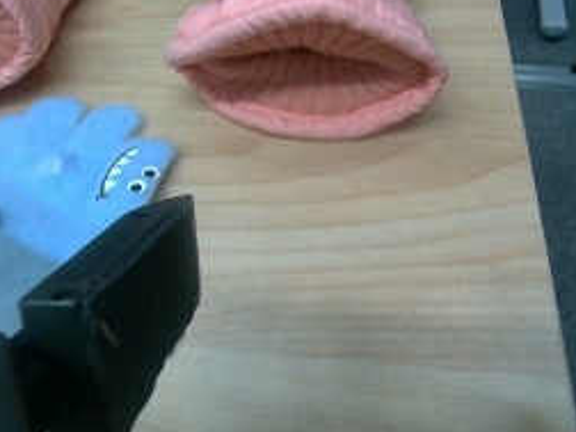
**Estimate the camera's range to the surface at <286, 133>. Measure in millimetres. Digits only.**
182

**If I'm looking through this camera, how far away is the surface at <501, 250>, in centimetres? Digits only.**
14.0

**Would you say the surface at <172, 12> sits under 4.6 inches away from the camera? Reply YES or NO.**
NO

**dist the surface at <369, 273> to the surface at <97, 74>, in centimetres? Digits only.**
16.0

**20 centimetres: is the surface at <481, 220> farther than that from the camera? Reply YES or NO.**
NO

